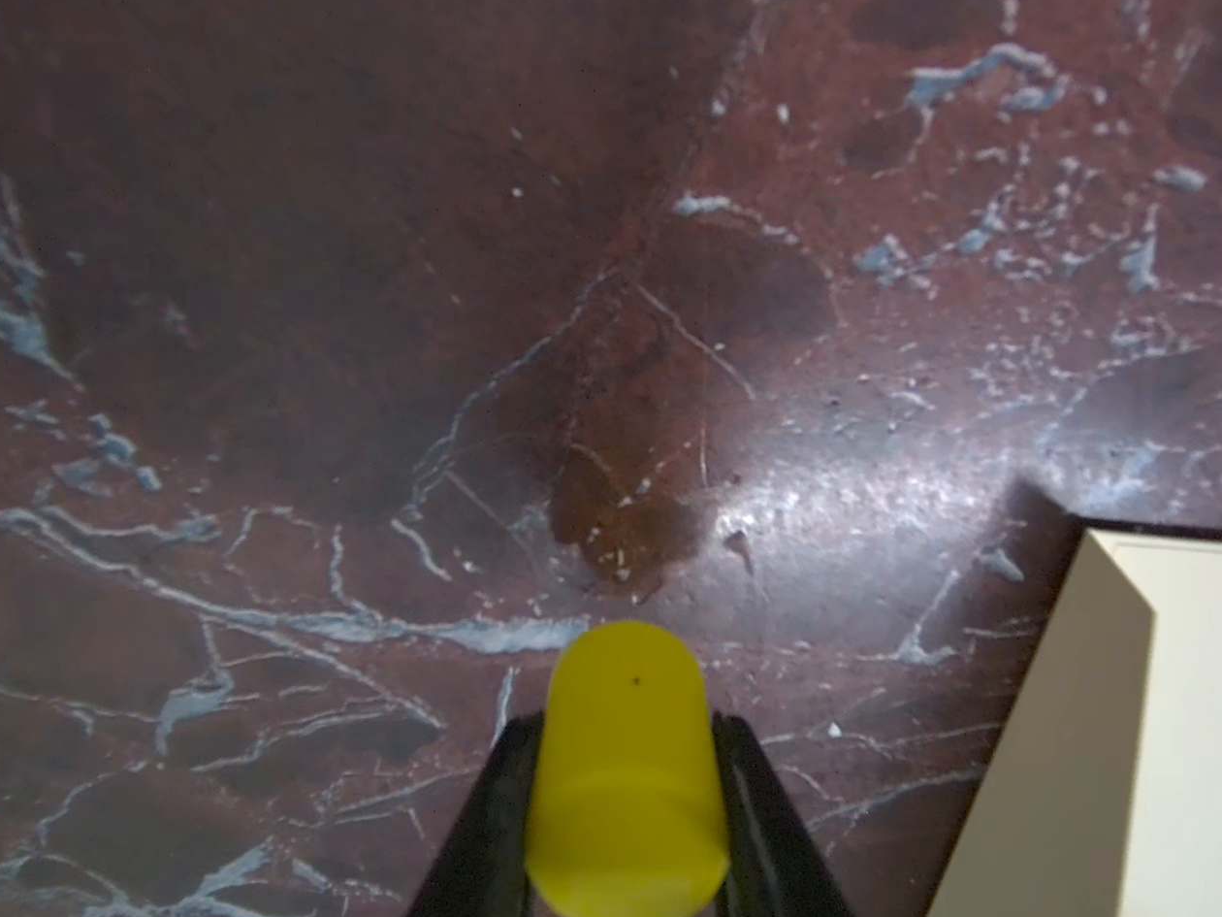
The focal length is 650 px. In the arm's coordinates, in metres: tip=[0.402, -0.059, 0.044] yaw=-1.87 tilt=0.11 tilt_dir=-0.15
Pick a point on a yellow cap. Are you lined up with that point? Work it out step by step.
Yellow cap: at (626, 781)
Going straight down, the gripper lands at: (622, 743)
Offset right in the picture ≈ 0.001 m
Offset up in the picture ≈ 0.012 m (as if seen from straight overhead; perspective puts the point's pixel below the landing spot)
Picture right, in the arm's axes = (cos(yaw), sin(yaw)) = (cos(-1.87), sin(-1.87)) = (-0.295, -0.956)
Picture up, in the arm's axes = (-sin(yaw), cos(yaw)) = (0.956, -0.295)
Move = offset right × picture right + offset up × picture up = 0.001 × (-0.295, -0.956) + 0.012 × (0.956, -0.295) = (0.011, -0.004) m
Target = tip + move = (0.402, -0.059) + (0.011, -0.004) = (0.413, -0.063) m
Distance to move = √(0.011² + (-0.004)²) = 0.012 m
Lined up (within 0.02 m)? 0.012 < 0.02, so yes
